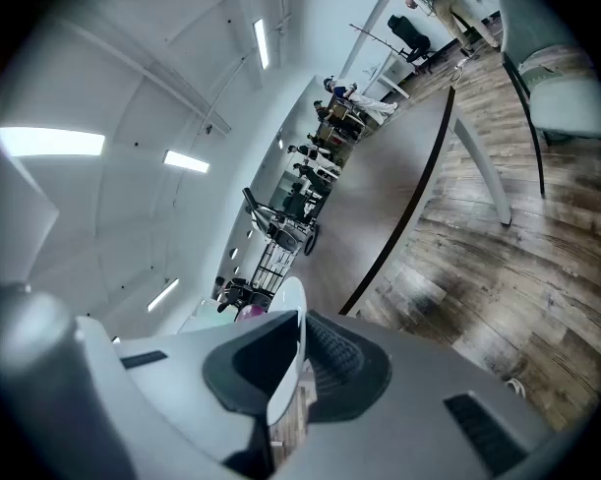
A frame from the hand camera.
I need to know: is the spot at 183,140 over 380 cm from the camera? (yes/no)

no

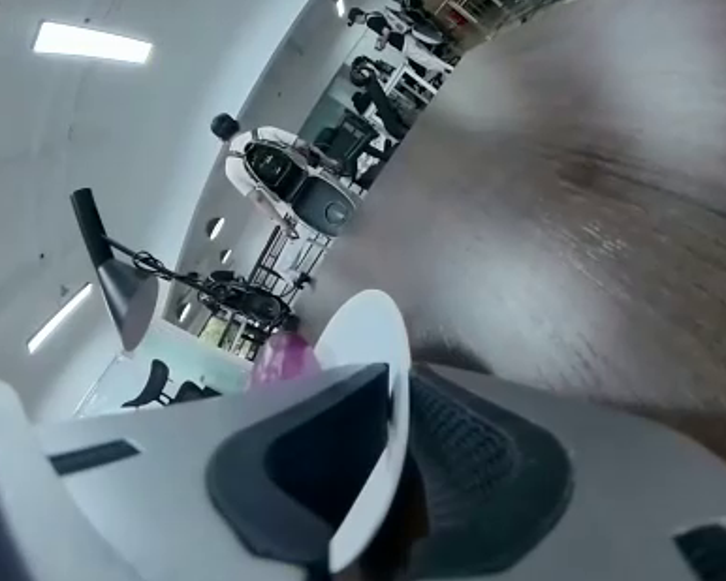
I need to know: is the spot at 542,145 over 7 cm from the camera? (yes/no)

yes

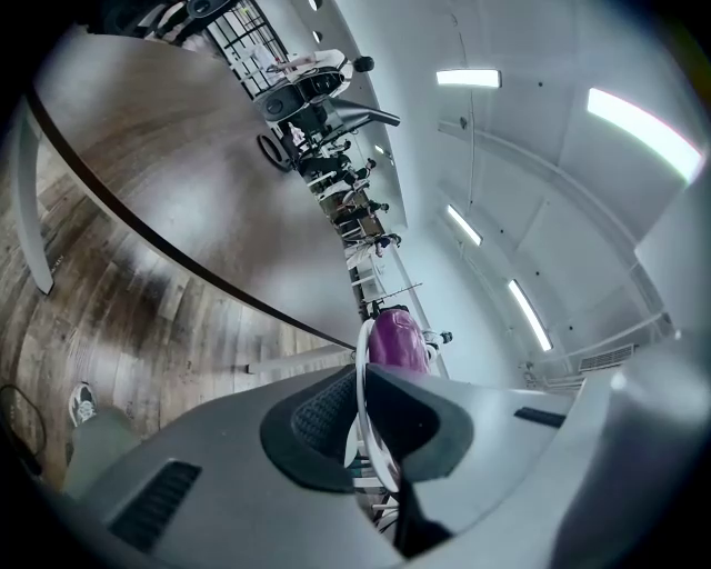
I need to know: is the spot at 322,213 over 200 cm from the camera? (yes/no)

no

